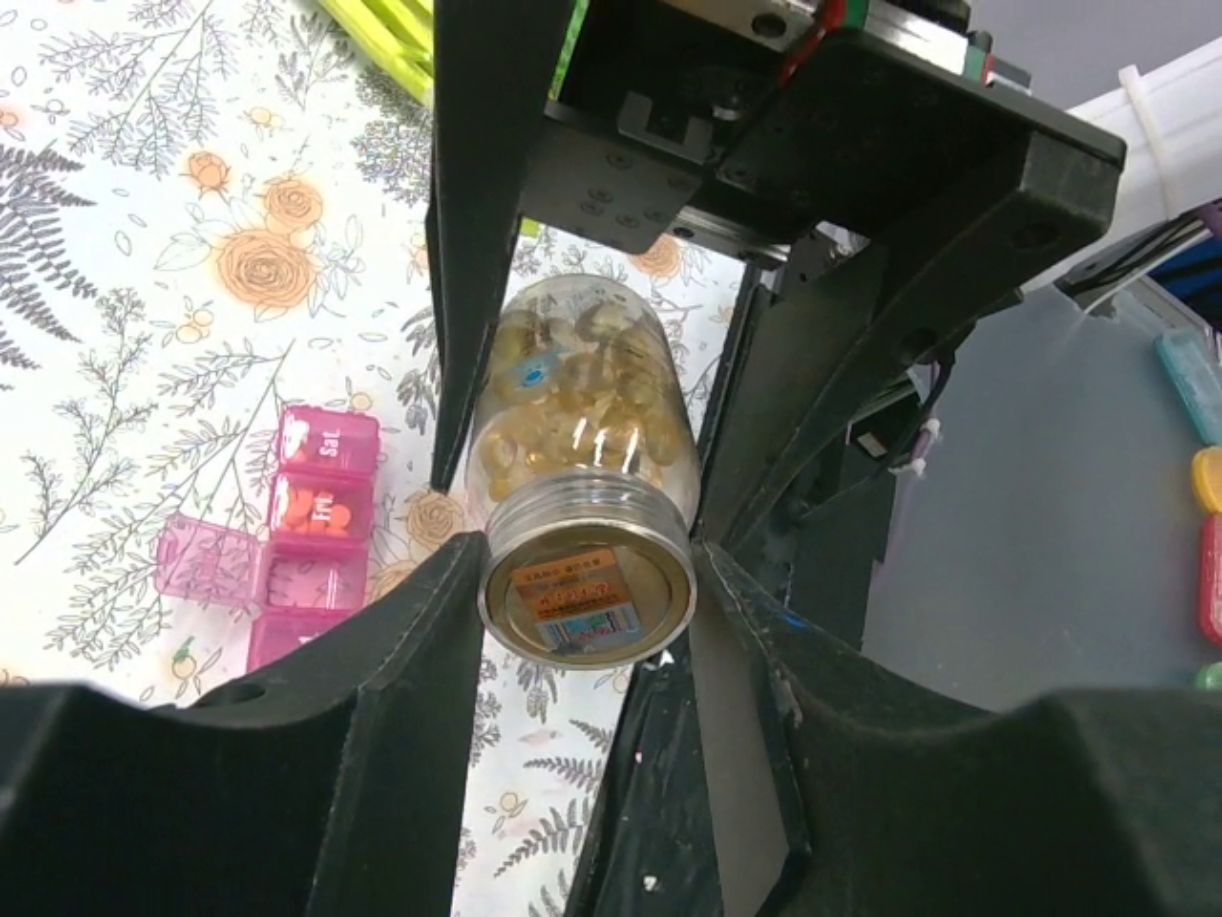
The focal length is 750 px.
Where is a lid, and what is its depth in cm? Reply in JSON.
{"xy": [587, 587], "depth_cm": 13.1}
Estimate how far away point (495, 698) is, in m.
0.325
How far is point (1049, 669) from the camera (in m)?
0.484
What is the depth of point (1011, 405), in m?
0.561
